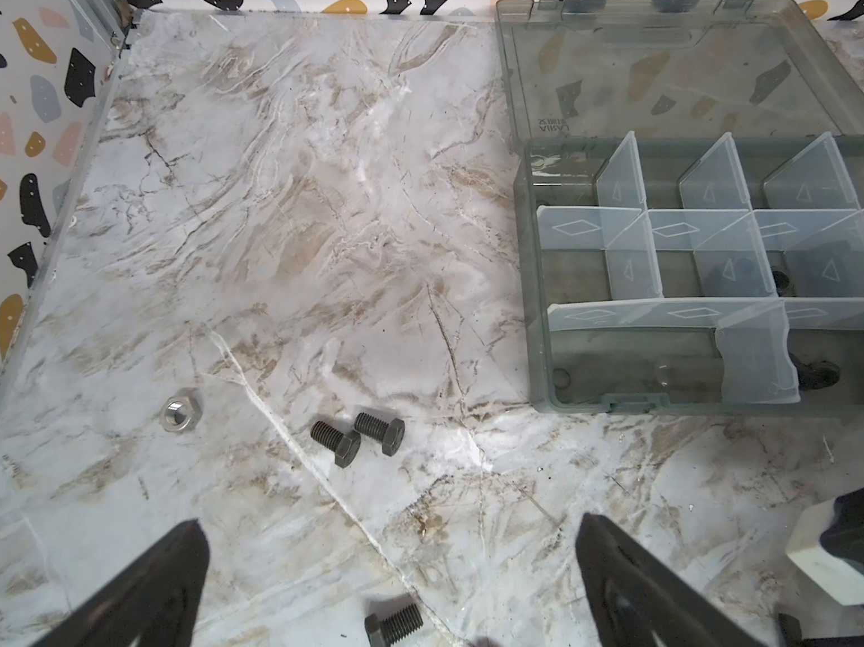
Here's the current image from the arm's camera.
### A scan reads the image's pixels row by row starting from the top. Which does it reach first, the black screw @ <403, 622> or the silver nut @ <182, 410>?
the silver nut

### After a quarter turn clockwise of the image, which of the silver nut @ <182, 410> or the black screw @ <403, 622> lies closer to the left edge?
the black screw

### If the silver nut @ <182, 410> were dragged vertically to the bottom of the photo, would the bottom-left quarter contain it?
yes

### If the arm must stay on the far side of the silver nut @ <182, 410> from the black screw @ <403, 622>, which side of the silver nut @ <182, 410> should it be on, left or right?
left

